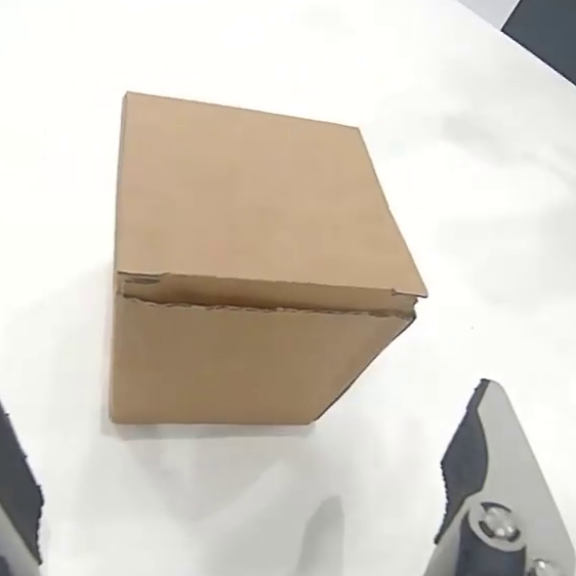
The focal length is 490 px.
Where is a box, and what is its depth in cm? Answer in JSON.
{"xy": [266, 274], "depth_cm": 12.2}
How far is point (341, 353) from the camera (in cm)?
15.3
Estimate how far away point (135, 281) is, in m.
0.117
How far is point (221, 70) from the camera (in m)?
0.312
